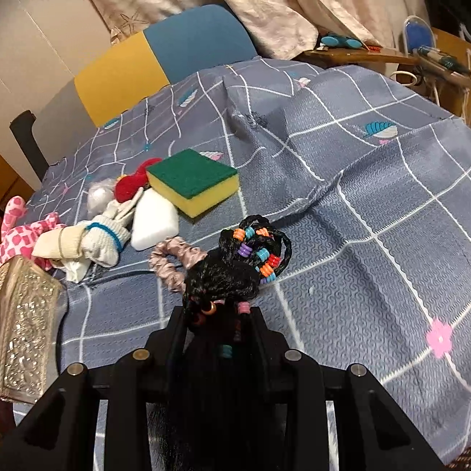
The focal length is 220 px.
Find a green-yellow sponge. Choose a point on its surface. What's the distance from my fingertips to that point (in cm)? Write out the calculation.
Where the fingertips would meet: at (217, 314), depth ≈ 12.9 cm
Green-yellow sponge: at (194, 181), depth ≈ 22.6 cm
Forward = object depth − fingertip depth = 22.6 − 12.9 = 9.7 cm
Right of the fingertips ≈ -2.3 cm
Down from the fingertips ≈ -11.2 cm
Total distance = √(forward² + right² + down²) = √(9.7² + (-2.3)² + (-11.2)²) = 15.0 cm
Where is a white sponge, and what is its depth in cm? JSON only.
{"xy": [154, 221], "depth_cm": 24.8}
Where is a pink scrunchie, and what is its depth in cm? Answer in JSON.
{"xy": [174, 261], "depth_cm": 21.8}
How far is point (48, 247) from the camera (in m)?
0.25
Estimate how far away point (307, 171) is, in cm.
22.3
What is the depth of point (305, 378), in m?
0.06
